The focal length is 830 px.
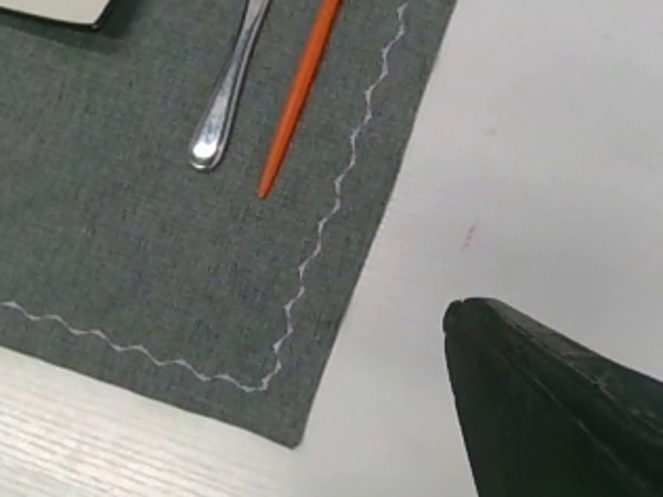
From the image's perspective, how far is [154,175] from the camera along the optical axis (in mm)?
393

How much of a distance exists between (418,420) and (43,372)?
0.581ft

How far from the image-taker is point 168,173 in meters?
0.394

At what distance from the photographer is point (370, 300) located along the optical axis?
0.387m

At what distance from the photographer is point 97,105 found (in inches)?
15.65

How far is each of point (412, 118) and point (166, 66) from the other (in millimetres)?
123

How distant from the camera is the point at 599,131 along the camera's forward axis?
0.394 m

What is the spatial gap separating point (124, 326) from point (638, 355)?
0.761ft

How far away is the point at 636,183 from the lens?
15.41 inches

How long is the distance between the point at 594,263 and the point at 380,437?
12.4 cm

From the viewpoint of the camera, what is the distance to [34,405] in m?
0.383

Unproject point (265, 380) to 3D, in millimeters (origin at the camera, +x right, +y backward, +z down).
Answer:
(-31, -383, 61)

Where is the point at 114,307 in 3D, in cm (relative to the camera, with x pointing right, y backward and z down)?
(-10.4, -38.7, 2.8)

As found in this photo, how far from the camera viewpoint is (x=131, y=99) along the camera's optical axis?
397 mm

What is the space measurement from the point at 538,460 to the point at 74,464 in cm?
31.4

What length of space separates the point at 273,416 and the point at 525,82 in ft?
0.638

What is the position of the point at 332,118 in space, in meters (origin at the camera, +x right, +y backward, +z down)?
(0.000, -0.395, -0.062)

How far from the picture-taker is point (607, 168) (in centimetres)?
39.2
